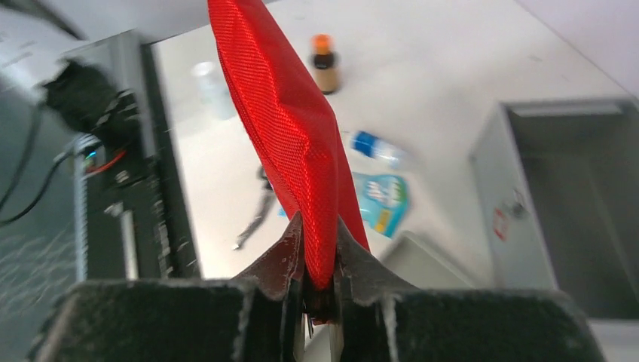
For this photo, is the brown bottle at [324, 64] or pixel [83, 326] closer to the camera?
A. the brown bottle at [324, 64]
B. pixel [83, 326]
B.
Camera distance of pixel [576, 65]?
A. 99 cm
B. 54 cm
B.
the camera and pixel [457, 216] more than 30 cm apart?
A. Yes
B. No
A.
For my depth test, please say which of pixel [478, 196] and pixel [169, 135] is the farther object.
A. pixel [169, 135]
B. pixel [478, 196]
A.
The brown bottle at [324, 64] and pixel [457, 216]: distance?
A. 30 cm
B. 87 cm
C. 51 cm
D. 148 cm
A.
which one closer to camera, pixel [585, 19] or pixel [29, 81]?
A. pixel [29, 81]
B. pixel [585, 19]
A.
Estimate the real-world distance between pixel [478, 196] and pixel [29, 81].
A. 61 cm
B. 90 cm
A.
